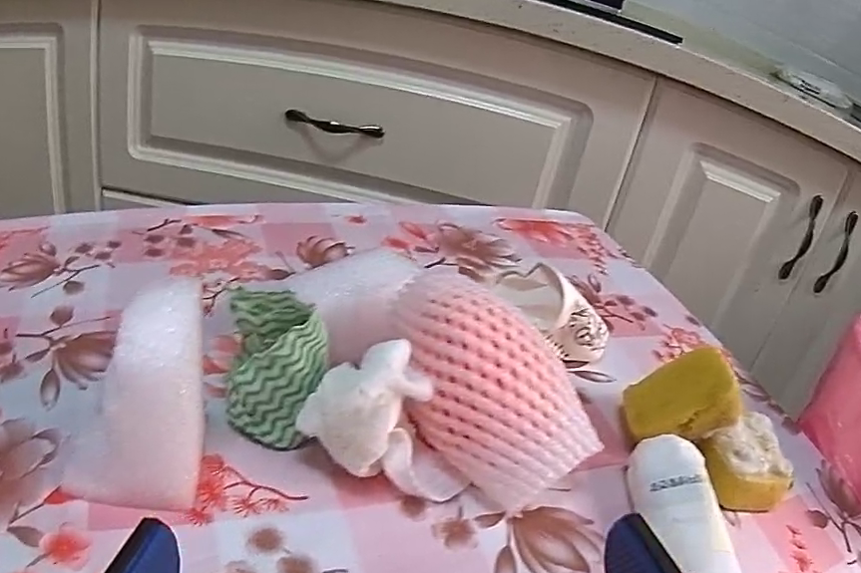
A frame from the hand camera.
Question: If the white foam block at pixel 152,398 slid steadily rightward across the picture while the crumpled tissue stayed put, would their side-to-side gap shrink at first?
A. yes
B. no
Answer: A. yes

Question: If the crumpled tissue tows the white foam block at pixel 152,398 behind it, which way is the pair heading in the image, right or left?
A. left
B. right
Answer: B. right

